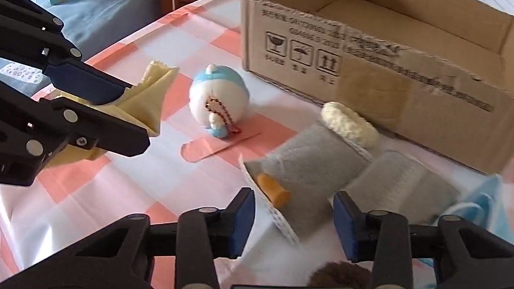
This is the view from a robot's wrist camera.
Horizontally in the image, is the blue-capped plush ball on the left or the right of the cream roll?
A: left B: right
A: left
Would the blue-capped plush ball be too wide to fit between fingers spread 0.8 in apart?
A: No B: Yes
B: Yes
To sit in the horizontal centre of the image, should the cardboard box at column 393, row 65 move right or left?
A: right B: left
B: left
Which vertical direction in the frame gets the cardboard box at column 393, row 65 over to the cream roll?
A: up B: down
B: down
